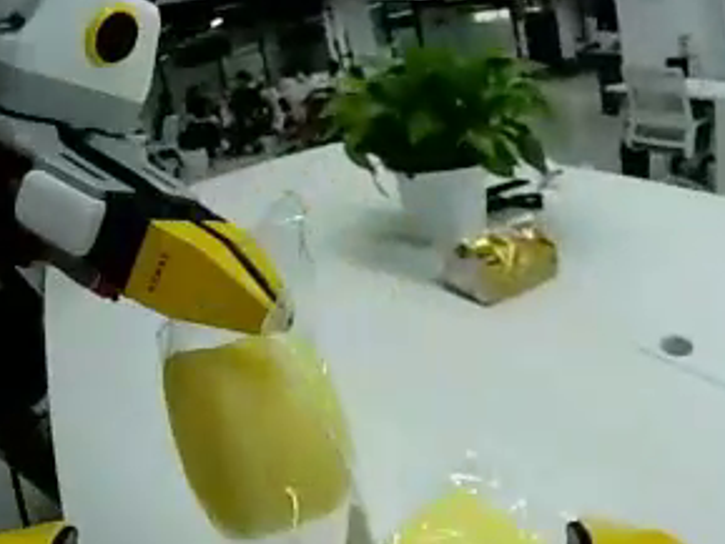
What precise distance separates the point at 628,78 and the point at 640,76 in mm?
103

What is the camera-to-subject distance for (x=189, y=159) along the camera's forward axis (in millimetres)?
5265

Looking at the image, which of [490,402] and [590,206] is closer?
[490,402]

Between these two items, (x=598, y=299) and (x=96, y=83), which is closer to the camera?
(x=96, y=83)

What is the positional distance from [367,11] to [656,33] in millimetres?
3034

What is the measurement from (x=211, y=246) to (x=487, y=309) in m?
0.528

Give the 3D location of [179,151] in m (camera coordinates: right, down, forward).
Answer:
(-1.925, -1.302, 5.305)

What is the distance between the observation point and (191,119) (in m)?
5.360

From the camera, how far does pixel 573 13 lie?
15.265 ft

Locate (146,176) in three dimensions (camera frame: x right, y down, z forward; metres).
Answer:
(-0.086, -0.039, 0.198)

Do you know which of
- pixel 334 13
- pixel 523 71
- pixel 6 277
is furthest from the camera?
pixel 334 13

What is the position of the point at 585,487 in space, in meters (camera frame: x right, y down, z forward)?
(0.174, 0.161, 0.356)

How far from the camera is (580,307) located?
609mm

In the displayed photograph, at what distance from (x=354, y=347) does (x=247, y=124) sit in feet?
17.215

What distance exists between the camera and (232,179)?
5.814ft

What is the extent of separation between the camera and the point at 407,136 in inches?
30.28

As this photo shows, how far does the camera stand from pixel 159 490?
42.2 centimetres

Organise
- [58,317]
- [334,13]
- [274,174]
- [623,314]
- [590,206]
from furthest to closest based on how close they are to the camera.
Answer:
[334,13], [274,174], [590,206], [58,317], [623,314]

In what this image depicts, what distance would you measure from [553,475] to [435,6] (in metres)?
5.685

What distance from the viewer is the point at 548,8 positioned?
4.753 m

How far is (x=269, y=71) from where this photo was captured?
17.844 ft

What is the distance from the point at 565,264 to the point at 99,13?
26.92 inches

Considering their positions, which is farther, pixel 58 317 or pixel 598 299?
pixel 58 317
